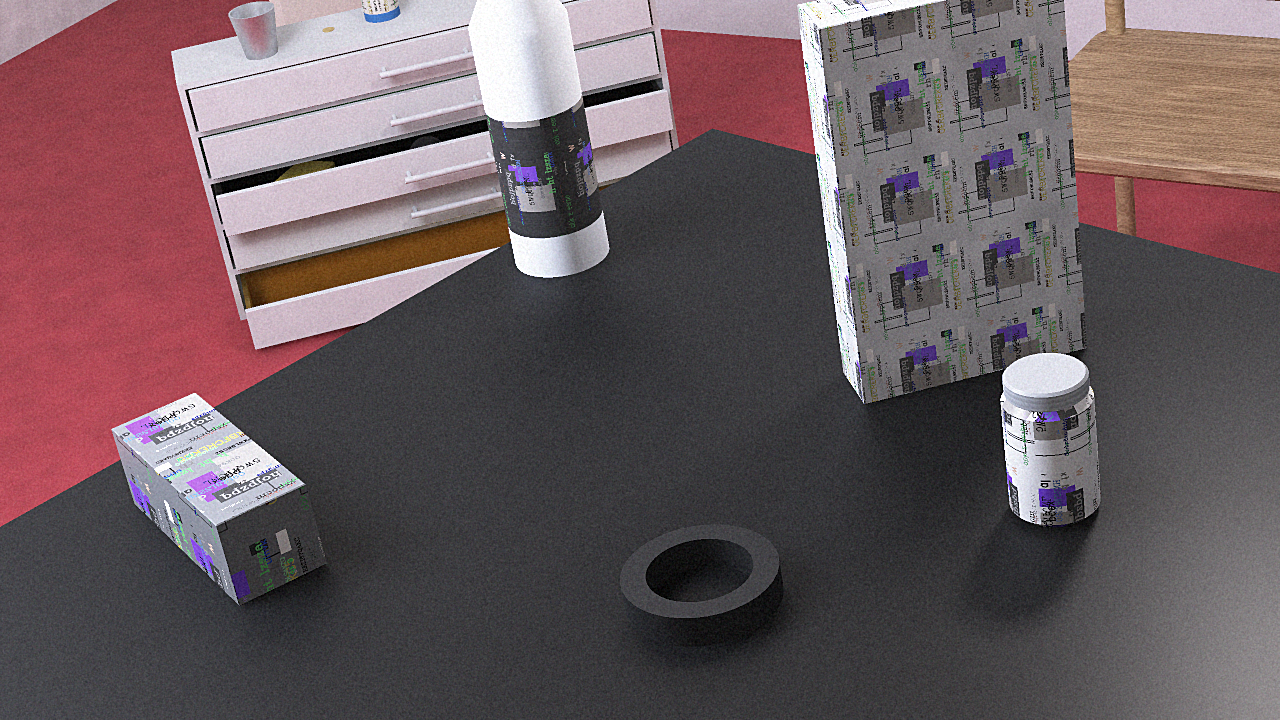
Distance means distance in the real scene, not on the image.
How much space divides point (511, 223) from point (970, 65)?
21.18 inches

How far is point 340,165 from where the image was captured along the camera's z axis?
13.078 feet

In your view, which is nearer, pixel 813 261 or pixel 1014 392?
pixel 1014 392

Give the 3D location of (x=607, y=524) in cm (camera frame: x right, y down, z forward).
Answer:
(-2.4, 12.3, 169.1)

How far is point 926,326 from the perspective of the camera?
1.76 m

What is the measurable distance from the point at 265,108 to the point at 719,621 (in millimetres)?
2417

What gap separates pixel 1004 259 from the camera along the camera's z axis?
175.2 centimetres

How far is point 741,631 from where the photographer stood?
1.54 meters

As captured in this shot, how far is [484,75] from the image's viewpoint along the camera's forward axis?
198.4 centimetres

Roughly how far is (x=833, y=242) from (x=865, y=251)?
0.04 metres

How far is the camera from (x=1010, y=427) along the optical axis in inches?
61.89

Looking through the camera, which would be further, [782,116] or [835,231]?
[782,116]

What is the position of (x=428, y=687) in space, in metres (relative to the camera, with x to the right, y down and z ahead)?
(-0.145, 0.224, 1.549)

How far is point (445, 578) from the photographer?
1.66 meters

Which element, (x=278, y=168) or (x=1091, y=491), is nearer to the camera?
(x=1091, y=491)

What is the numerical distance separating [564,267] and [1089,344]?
1.635 feet

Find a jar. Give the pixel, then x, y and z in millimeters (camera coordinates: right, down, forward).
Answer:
(1050,440), at (282, 55, 1557)

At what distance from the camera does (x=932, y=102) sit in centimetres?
167.8
